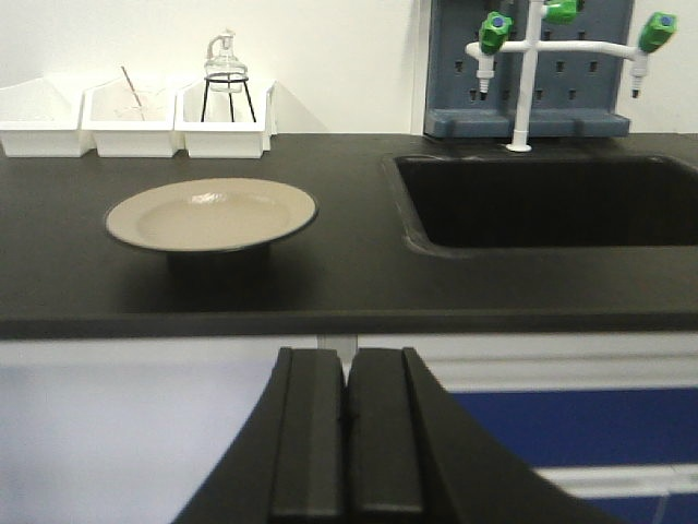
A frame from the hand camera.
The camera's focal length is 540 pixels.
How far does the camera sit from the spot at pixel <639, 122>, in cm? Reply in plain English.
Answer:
The camera is separated from the spot at pixel <639, 122> by 121.3 cm.
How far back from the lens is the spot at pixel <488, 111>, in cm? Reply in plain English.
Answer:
Seen from the camera, the spot at pixel <488, 111> lies at a depth of 113.4 cm.
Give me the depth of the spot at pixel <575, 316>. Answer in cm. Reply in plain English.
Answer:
The estimated depth of the spot at pixel <575, 316> from the camera is 50.4 cm.
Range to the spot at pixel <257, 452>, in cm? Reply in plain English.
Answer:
From the lens, the spot at pixel <257, 452> is about 8.6 cm away.
